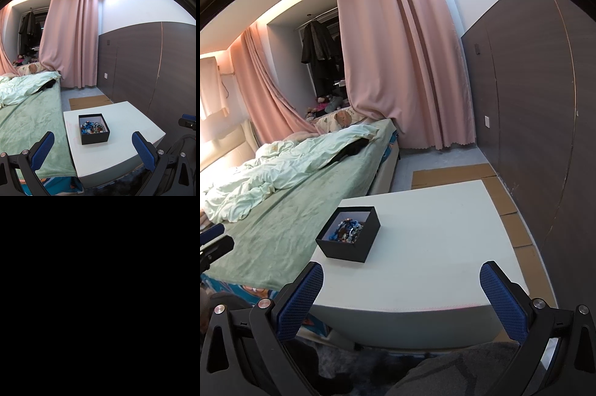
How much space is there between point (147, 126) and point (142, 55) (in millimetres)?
767

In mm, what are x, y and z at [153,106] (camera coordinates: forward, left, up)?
(801, -552, -73)

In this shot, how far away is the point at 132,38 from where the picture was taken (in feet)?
2.966

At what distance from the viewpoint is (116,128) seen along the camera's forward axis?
415 millimetres

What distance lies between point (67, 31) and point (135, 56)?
130.7cm

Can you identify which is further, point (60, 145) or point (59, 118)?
point (59, 118)

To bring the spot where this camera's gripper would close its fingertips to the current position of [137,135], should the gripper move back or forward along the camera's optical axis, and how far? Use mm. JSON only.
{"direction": "back", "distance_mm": 39}

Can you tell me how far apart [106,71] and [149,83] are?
941 millimetres

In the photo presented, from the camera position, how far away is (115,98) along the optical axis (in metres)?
1.459

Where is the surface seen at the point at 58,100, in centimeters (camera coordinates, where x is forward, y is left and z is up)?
(63.4, 28.7, -1.5)

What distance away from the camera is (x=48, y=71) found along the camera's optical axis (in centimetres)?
151.9

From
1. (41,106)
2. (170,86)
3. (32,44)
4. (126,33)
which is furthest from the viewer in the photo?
(32,44)

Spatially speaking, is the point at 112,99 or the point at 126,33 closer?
the point at 126,33

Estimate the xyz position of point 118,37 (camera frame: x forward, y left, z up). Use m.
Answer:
(1.146, -0.308, 0.899)

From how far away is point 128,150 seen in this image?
0.993 feet

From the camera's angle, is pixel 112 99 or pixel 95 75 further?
pixel 95 75

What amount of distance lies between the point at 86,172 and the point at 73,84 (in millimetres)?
1839

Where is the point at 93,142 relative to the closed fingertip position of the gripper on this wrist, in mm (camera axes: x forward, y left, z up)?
(197, 9, -124)

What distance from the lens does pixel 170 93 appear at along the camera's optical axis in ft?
2.018

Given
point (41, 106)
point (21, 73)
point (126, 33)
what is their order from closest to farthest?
point (41, 106) → point (126, 33) → point (21, 73)

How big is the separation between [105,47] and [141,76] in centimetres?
98.1

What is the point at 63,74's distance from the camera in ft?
5.533

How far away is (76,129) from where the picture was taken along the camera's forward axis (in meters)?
0.388

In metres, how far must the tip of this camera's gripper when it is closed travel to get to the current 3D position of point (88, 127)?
0.268

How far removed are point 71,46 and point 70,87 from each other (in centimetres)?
93.4

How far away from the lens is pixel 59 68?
162.7 centimetres

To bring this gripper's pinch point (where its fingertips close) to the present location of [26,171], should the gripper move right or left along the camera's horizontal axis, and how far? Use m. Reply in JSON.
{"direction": "left", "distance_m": 0.042}
